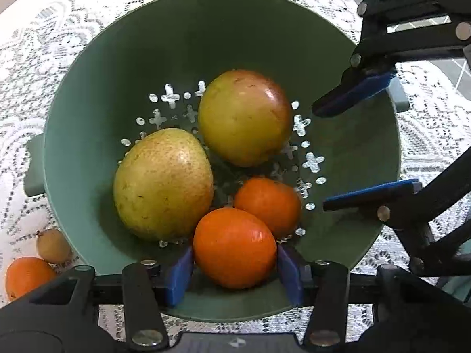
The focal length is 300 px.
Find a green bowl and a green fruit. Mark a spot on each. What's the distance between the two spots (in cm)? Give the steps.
Green bowl: at (178, 41), depth ~ 19.6 cm
Green fruit: at (164, 177), depth ~ 15.5 cm
Difference across the image ~ 9.7 cm
Depth difference = 19.6 - 15.5 = 4.1 cm
Distance = sqrt(difference across the image**2 + depth difference**2) = sqrt(9.7**2 + 4.1**2) = 10.5 cm
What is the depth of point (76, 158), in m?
0.157
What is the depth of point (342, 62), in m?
0.177
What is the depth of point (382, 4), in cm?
10.9
